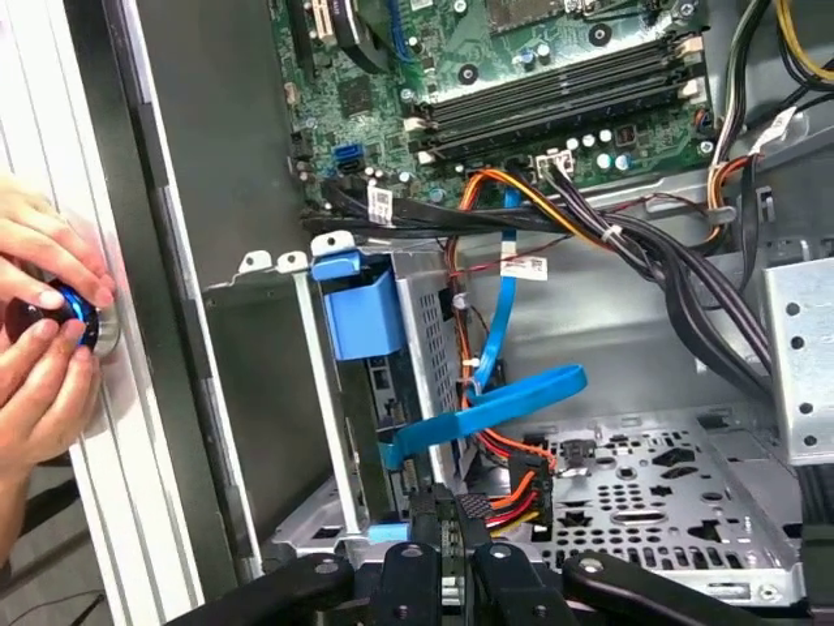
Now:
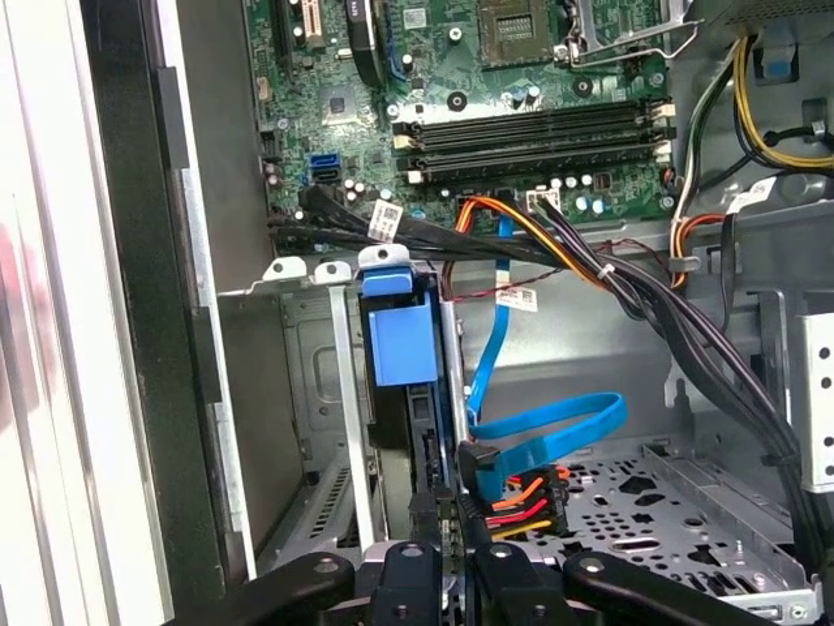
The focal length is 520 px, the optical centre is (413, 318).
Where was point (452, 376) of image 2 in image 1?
[412, 349]
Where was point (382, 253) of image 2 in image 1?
[330, 241]
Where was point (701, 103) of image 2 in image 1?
[740, 28]
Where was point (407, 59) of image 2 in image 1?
[413, 41]
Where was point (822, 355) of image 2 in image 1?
[790, 311]
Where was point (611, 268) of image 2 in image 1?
[617, 228]
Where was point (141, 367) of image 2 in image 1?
[147, 352]
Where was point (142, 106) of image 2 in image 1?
[126, 139]
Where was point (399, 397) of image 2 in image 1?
[361, 369]
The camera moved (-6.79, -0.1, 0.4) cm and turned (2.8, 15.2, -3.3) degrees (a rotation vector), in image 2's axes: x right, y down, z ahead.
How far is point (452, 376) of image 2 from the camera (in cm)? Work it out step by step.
Match in image 1: (412, 349)
Lens distortion: small
Without the rotation = (412, 349) rotated by (-2.8, -15.2, 3.3) degrees = (268, 372)
Disparity in x = 268 - 452 = -184 px
Pixels from centre = 268 - 413 = -145 px
Depth = (focal length * move right - pixels from centre * move ahead) / disparity = (520 * (-6.79) - (-145) * 0.4) / (-184) = (-3530.8 - (-58)) / (-184) = -3472.8 / (-184) = 18.9 cm
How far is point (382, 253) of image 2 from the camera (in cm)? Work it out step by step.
Match in image 1: (330, 241)
Lens distortion: small
Without the rotation = (330, 241) rotated by (-2.8, -15.2, 3.3) degrees = (184, 253)
Disparity in x = 184 - 382 = -198 px
Pixels from centre = 184 - 413 = -229 px
Depth = (focal length * move right - pixels from centre * move ahead) / disparity = (520 * (-6.79) - (-229) * 0.4) / (-198) = (-3530.8 - (-91.6)) / (-198) = -3439.2 / (-198) = 17.4 cm
